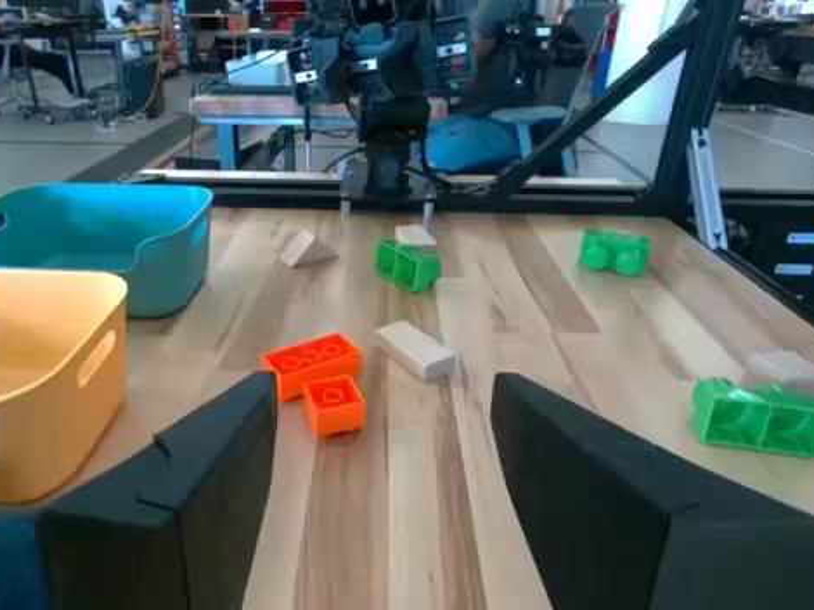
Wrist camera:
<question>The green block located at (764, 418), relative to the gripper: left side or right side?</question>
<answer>That's right.</answer>
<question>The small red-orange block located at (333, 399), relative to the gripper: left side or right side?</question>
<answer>That's left.</answer>
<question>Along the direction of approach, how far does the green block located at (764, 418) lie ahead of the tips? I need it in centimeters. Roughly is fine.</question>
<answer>Roughly 19 cm.</answer>
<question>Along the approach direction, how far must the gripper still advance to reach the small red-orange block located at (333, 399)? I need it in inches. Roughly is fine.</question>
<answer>Approx. 9 in.</answer>
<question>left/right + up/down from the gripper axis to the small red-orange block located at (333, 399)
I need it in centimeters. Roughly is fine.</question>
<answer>It's 2 cm to the left and 12 cm down in the gripper's frame.</answer>
